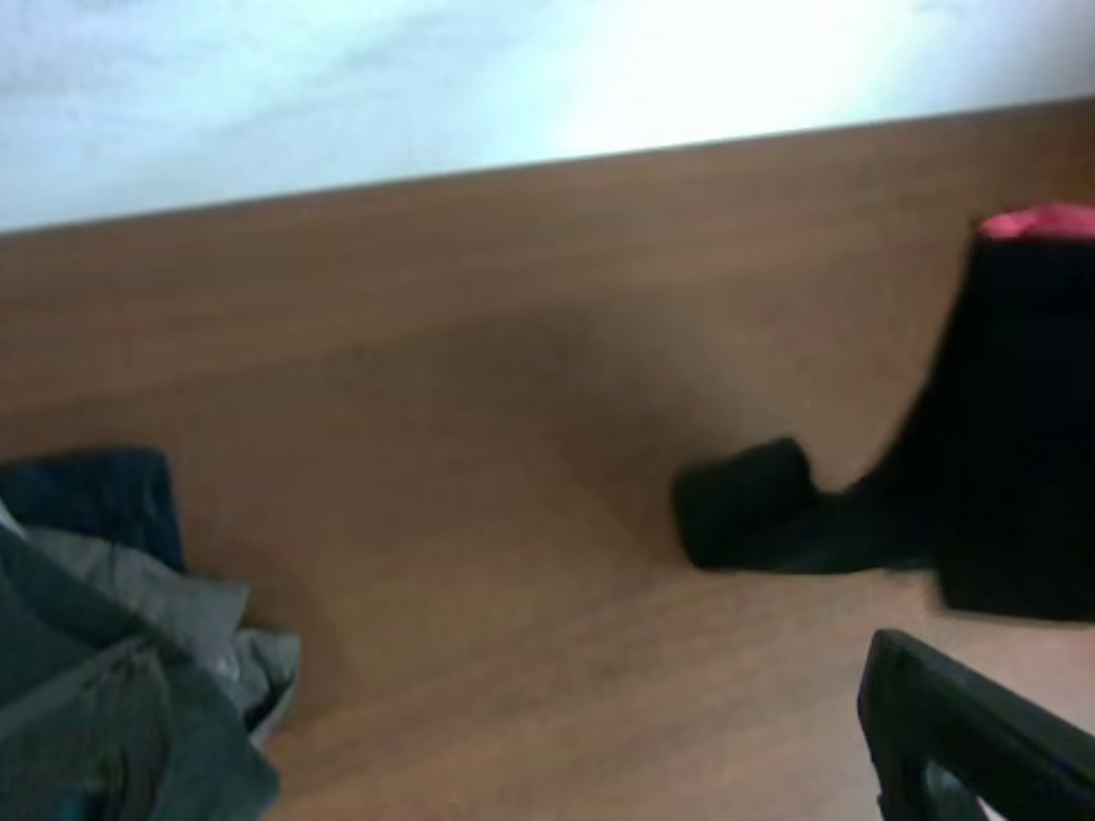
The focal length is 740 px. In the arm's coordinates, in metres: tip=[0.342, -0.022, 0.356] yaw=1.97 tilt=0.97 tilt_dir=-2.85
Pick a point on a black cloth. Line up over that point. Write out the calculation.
Black cloth: pixel (90, 491)
Going straight down, the gripper lands at: (413, 785)
Gap right in the picture ≈ -0.205 m
Gap up in the picture ≈ 0.154 m
Picture right, in the arm's axes = (cos(yaw), sin(yaw)) = (cos(1.97), sin(1.97)) = (-0.389, 0.921)
Picture up, in the arm's axes = (-sin(yaw), cos(yaw)) = (-0.921, -0.389)
Move = gap right × picture right + gap up × picture up = -0.205 × (-0.389, 0.921) + 0.154 × (-0.921, -0.389) = (-0.062, -0.249) m
Target = tip + move = (0.342, -0.022) + (-0.062, -0.249) = (0.280, -0.271) m
Length of the move = √((-0.062)² + (-0.249)²) = 0.257 m
Lined up before the move (within 0.02 m)? 0.257 ≥ 0.02, so no
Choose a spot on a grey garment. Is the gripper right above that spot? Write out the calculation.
Grey garment: pixel (190, 605)
Going straight down, the gripper lands at: (413, 785)
Gap right in the picture ≈ -0.128 m
Gap up in the picture ≈ 0.084 m
Picture right, in the arm's axes = (cos(yaw), sin(yaw)) = (cos(1.97), sin(1.97)) = (-0.389, 0.921)
Picture up, in the arm's axes = (-sin(yaw), cos(yaw)) = (-0.921, -0.389)
Move = gap right × picture right + gap up × picture up = -0.128 × (-0.389, 0.921) + 0.084 × (-0.921, -0.389) = (-0.028, -0.151) m
Target = tip + move = (0.342, -0.022) + (-0.028, -0.151) = (0.314, -0.173) m
Length of the move = √((-0.028)² + (-0.151)²) = 0.154 m
Lined up (within 0.02 m)? 0.154 ≥ 0.02, so no
